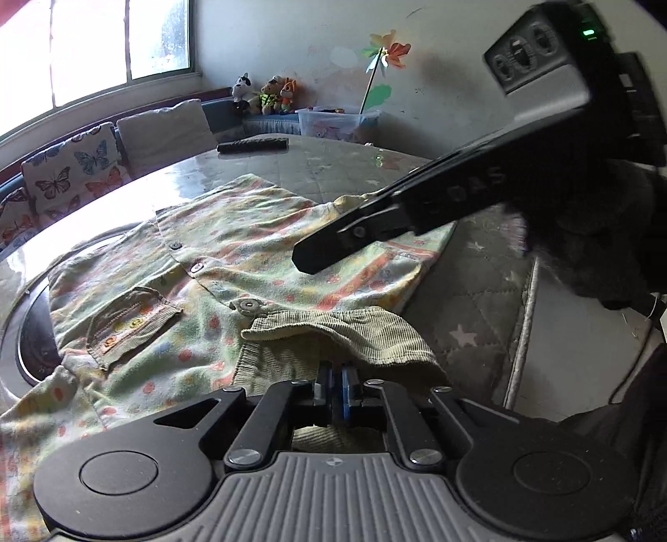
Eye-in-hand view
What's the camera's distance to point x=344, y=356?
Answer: approx. 16.7 centimetres
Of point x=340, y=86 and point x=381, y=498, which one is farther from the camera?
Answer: point x=340, y=86
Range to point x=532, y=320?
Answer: approx. 22.5 centimetres
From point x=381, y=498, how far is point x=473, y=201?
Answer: approx. 9.3 centimetres
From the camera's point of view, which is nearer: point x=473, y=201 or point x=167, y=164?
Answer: point x=473, y=201
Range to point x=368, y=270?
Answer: approx. 25.5 centimetres
